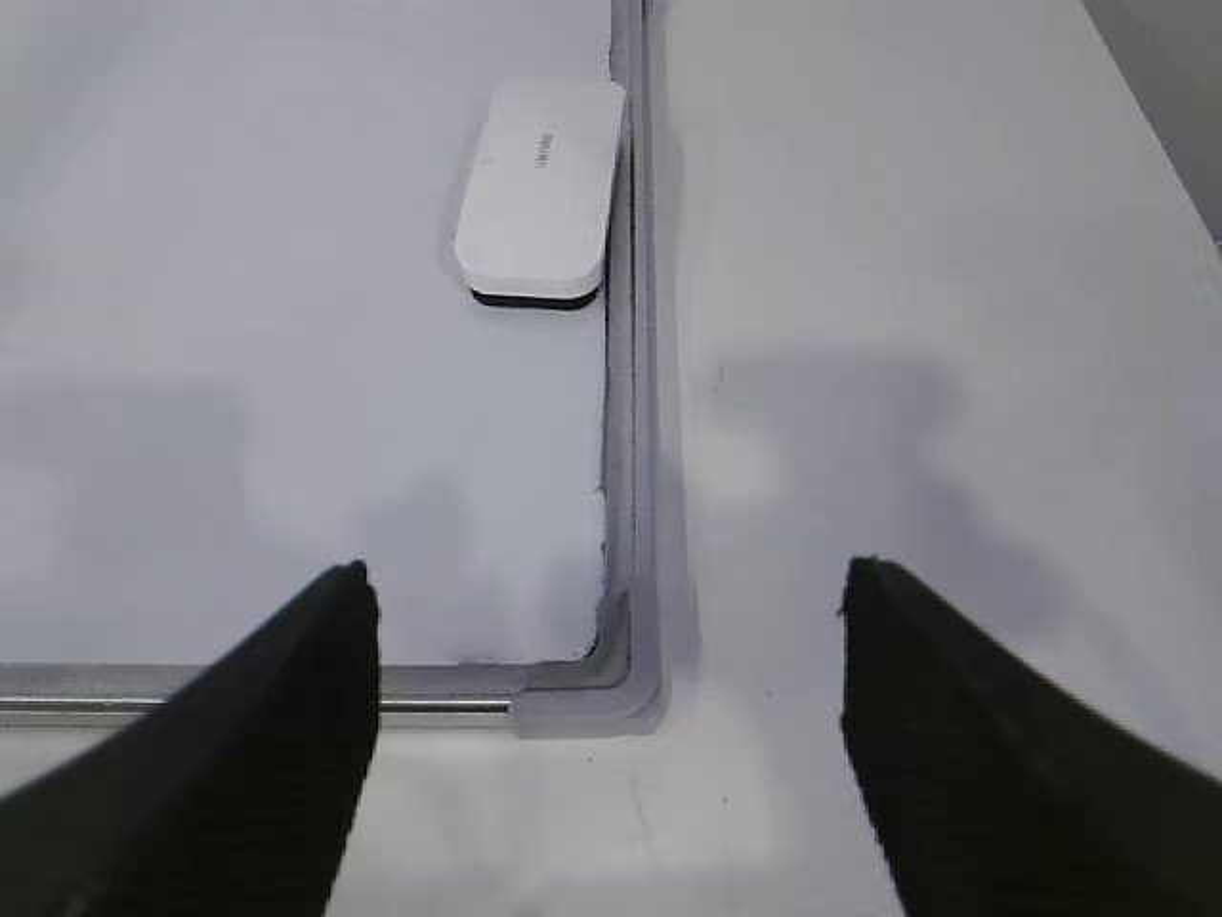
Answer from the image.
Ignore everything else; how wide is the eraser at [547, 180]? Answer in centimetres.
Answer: 6.3 centimetres, roughly.
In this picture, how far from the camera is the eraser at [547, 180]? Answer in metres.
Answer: Close to 0.403 metres.
